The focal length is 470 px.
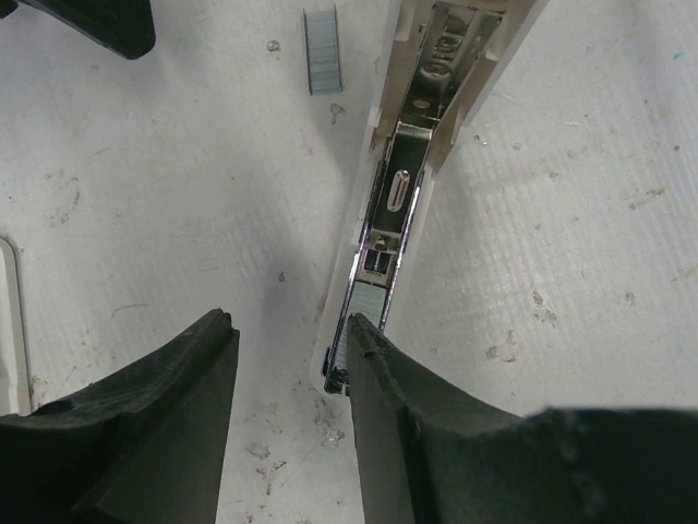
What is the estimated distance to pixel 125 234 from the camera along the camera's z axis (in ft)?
0.644

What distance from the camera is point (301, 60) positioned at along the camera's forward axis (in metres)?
0.191

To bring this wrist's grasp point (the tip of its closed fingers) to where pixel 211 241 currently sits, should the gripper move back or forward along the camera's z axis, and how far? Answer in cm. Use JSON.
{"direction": "forward", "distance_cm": 4.8}

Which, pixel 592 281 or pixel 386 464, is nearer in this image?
pixel 386 464

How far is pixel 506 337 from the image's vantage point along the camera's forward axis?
0.647ft

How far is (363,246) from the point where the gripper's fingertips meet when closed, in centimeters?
3.9

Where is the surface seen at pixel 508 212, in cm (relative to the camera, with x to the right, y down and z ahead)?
(6.3, -2.0, 19.4)

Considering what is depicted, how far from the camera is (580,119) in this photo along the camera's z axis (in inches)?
7.56

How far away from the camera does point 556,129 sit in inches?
7.57

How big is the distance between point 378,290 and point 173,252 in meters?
0.091

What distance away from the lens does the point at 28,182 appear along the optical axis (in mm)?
195

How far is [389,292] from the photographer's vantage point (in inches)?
6.60

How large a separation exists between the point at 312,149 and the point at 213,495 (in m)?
0.133

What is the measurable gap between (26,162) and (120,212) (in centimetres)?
4.9

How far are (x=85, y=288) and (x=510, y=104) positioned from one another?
19.4 cm

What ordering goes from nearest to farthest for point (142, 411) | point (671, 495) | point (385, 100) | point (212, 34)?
1. point (671, 495)
2. point (142, 411)
3. point (385, 100)
4. point (212, 34)

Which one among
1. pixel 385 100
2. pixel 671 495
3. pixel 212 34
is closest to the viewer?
pixel 671 495

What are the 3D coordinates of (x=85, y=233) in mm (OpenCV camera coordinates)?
(-115, -13, 196)

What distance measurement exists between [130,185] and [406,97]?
127 millimetres

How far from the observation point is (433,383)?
0.295ft

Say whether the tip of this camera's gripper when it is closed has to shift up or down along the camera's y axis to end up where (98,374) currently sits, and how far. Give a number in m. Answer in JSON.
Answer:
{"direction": "down", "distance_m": 0.032}

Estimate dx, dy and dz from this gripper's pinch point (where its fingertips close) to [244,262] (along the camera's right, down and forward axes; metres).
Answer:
(-0.025, -0.018, 0.049)

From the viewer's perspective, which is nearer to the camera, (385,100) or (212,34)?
(385,100)

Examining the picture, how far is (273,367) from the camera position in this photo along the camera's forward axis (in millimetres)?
199

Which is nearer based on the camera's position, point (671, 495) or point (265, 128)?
point (671, 495)

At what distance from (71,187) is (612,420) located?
0.217 m

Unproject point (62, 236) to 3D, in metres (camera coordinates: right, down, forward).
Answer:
(-0.126, -0.011, 0.197)
